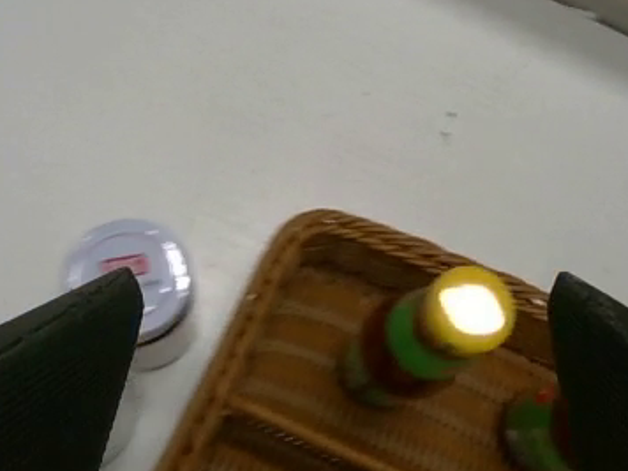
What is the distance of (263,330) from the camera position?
420 millimetres

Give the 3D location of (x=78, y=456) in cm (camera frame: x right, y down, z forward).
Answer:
(-4.1, 3.8, 12.5)

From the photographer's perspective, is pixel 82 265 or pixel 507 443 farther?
pixel 507 443

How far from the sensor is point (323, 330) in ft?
1.428

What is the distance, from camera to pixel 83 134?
46.8 cm

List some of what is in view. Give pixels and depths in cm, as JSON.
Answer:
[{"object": "wicker tray", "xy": [247, 299], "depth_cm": 38.5}]

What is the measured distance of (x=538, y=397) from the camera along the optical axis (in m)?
0.381

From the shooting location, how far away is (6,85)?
0.473 meters

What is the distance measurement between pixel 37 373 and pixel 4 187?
0.375 metres

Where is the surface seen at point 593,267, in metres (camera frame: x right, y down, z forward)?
(0.201, 0.023, 0.483)

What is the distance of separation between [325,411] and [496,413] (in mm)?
109

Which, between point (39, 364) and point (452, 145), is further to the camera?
point (452, 145)

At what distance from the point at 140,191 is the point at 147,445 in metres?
0.159

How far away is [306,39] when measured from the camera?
517mm

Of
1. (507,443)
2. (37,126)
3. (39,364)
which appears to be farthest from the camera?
(37,126)

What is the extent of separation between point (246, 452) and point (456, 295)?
0.197 m

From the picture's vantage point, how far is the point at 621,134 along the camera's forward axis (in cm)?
52.6

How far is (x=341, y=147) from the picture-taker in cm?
49.0
